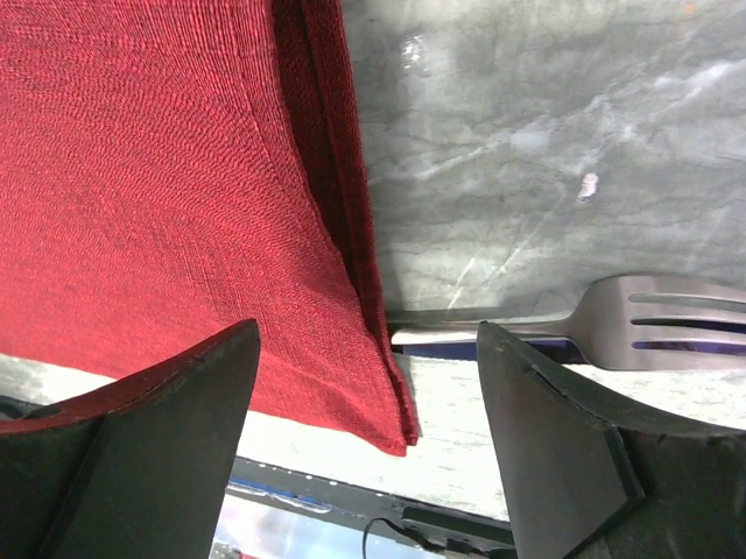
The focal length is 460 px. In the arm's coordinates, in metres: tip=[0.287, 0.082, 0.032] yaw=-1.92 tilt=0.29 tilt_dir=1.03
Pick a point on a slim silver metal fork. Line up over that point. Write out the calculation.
Slim silver metal fork: at (633, 323)
Where the gripper would land: (377, 304)
Gap right in the picture ≈ 0.076 m
Gap up in the picture ≈ 0.018 m (as if seen from straight overhead; perspective puts the point's pixel below the landing spot)
Picture right, in the arm's axes = (cos(yaw), sin(yaw)) = (cos(-1.92), sin(-1.92)) = (-0.342, -0.940)
Picture up, in the arm's axes = (-sin(yaw), cos(yaw)) = (0.940, -0.342)
Move = gap right · picture right + gap up · picture up = 0.076 · (-0.342, -0.940) + 0.018 · (0.940, -0.342) = (-0.009, -0.078) m
New position = tip + move = (0.287, 0.082) + (-0.009, -0.078) = (0.278, 0.004) m
Distance to move = √((-0.009)² + (-0.078)²) = 0.079 m
Lined up before moving (within 0.02 m)? 0.079 ≥ 0.02, so no
